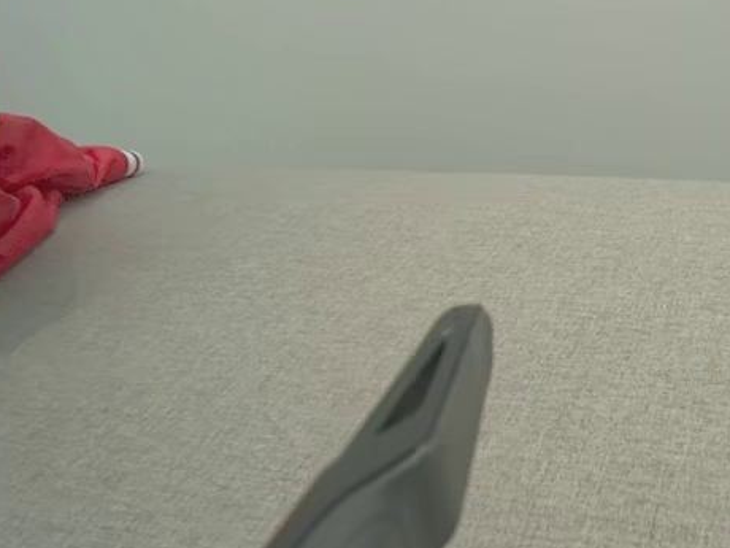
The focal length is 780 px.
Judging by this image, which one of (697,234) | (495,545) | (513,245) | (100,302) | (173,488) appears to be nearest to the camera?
(495,545)

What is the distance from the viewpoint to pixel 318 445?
10.89 inches

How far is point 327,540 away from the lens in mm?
76

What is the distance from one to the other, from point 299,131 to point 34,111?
0.36 metres

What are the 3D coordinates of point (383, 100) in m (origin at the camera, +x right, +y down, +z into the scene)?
(0.020, -0.175, 0.825)

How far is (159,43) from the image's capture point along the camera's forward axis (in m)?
0.92

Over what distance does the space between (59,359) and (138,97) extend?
665 mm

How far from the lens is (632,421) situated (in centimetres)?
24.1

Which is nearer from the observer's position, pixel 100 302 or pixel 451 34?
pixel 100 302

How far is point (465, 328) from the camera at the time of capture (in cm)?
10.3

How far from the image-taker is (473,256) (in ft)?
1.19

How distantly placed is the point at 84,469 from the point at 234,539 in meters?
0.07

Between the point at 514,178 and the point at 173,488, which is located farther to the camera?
the point at 514,178

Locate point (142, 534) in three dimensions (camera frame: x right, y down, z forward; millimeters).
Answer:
(-64, 79, 268)

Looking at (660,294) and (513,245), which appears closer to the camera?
(660,294)

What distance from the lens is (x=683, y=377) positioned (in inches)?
9.90

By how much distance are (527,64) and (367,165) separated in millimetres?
226

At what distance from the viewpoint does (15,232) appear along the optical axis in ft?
1.54

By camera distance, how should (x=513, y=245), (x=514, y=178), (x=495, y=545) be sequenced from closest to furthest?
(x=495, y=545), (x=513, y=245), (x=514, y=178)

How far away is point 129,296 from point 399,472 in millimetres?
340

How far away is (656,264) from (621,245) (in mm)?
26

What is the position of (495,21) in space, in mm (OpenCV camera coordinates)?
(117, -233, 717)

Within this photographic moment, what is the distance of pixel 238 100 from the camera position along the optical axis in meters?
0.92
